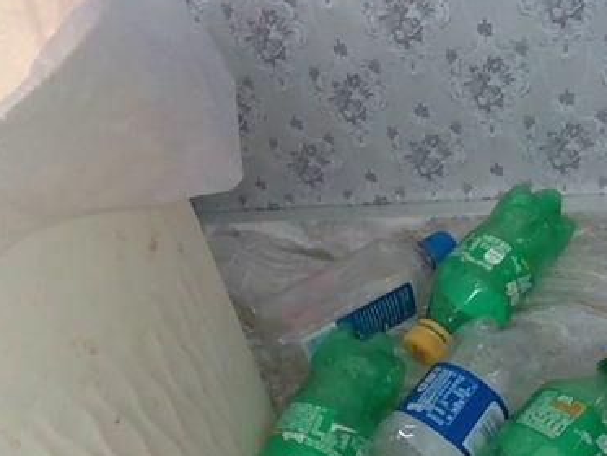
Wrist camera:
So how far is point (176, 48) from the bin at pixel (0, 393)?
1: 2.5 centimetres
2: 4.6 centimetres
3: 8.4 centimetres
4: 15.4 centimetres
4
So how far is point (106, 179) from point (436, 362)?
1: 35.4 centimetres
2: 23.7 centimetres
2
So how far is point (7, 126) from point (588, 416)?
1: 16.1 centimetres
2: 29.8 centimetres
2
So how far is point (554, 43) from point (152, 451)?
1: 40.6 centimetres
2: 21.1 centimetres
1
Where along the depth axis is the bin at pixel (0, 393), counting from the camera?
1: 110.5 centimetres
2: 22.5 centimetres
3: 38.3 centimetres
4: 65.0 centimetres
2
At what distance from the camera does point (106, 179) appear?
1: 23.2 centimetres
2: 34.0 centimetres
1
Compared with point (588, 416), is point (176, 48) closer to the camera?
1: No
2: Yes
2
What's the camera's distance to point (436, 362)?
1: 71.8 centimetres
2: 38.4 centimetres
2
